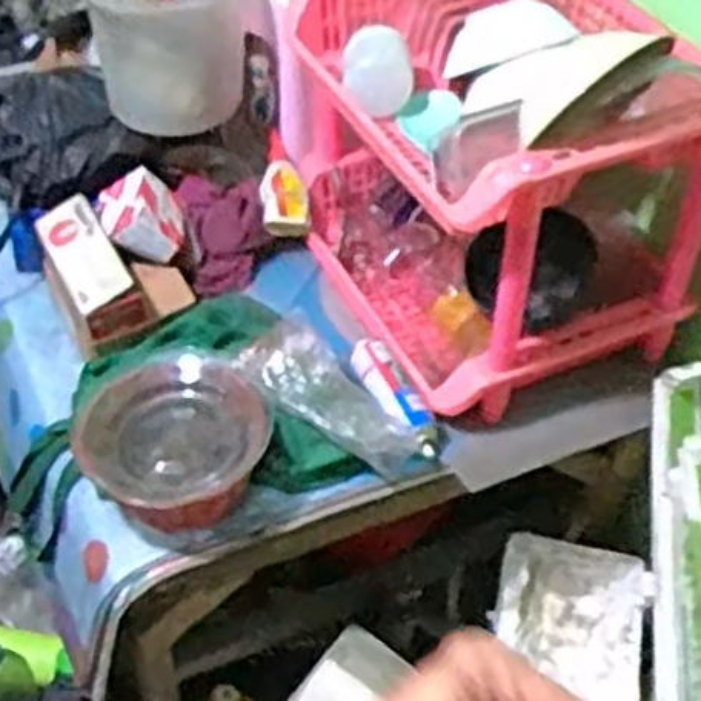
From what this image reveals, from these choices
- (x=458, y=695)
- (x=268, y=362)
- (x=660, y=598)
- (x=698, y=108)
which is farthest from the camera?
(x=660, y=598)

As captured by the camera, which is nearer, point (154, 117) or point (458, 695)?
point (458, 695)

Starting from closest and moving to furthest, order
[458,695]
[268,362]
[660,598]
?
[458,695] → [268,362] → [660,598]

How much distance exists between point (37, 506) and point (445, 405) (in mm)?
499

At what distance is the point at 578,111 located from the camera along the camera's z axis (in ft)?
3.244

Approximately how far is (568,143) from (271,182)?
507 millimetres

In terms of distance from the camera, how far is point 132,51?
128.1 cm

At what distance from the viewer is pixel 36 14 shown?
163.9cm

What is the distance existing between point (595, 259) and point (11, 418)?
756 mm

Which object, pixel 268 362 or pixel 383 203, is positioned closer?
pixel 268 362

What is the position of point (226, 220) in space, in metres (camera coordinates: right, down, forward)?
(-0.165, -0.170, 1.400)

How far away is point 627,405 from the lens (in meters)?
1.264

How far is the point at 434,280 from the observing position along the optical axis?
4.375 feet

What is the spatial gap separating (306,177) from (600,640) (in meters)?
0.713

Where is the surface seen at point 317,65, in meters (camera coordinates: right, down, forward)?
(-0.041, -0.331, 1.258)

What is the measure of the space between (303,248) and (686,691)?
723mm

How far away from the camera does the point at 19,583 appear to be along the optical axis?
4.898 ft

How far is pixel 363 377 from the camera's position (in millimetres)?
1225

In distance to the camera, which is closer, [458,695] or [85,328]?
[458,695]

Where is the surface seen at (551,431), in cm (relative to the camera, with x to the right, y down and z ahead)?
(22.8, 9.4, 124.9)

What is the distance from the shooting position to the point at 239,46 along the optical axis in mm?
1329

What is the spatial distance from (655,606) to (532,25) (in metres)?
0.684

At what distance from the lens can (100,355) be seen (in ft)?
4.172
